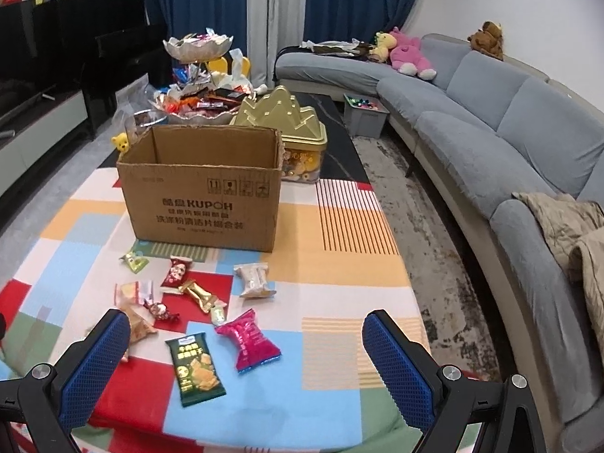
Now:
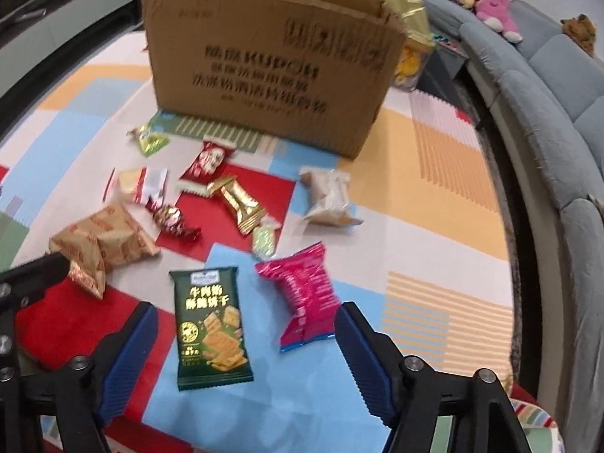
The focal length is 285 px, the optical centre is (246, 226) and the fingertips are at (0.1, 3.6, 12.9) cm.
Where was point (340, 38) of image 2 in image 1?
[239, 184]
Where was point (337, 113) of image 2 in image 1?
[250, 227]
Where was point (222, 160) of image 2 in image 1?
[185, 270]
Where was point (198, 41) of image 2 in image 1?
[157, 196]
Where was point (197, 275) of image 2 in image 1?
[181, 340]
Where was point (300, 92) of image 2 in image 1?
[225, 219]
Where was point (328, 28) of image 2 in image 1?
[231, 179]
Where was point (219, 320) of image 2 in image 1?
[198, 361]
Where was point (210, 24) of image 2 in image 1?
[162, 185]
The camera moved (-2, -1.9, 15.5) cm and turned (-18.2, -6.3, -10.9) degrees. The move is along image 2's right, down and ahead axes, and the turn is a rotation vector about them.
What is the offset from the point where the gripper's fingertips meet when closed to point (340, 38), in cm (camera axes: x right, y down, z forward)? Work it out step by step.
Same point in image 1: (239, 184)
Lens distortion: too large to triangulate
Depth by eye ≈ 17.4 cm
Right of the camera ≈ 7.1 cm
Down from the camera ≈ -14.4 cm
From the fingertips = (right, down, depth) - fingertips = (7.1, -14.4, 17.4) - (0.1, 3.6, 12.9) = (7.0, -18.0, 4.5) cm
Between the fingers? no
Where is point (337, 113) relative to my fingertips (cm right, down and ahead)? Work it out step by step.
Same point in image 1: (250, 227)
Lens distortion: too large to triangulate
Depth by eye ≈ 23.7 cm
Right of the camera ≈ 8.3 cm
Down from the camera ≈ -10.3 cm
From the fingertips = (right, down, depth) - fingertips = (8.3, -10.3, 23.7) - (0.1, 3.6, 12.9) = (8.2, -13.9, 10.8) cm
Between the fingers? no
